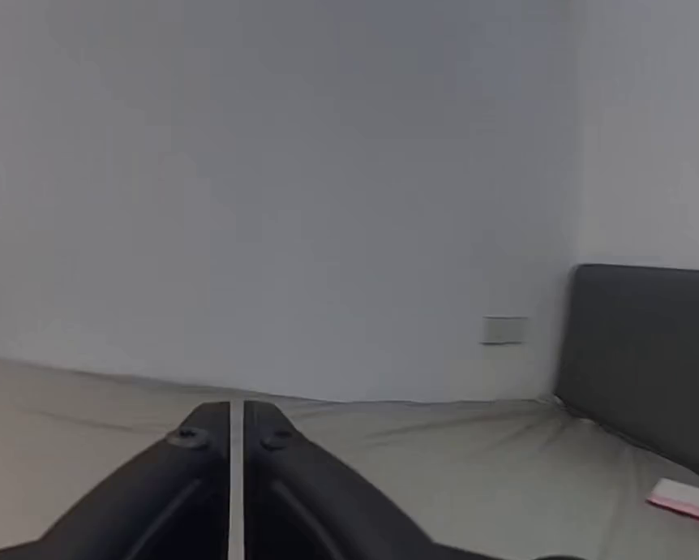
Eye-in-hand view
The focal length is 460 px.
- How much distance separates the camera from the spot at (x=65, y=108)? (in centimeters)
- About 119.0cm.
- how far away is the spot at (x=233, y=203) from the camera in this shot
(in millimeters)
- Roughly 1351mm.
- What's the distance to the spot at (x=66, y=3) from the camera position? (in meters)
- It's roughly 1.147m from the lens.
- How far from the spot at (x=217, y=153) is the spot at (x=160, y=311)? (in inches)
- They're about 20.5in apart.
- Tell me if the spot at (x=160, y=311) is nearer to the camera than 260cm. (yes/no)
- yes
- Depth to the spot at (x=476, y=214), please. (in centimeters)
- Estimated at 154.6cm.
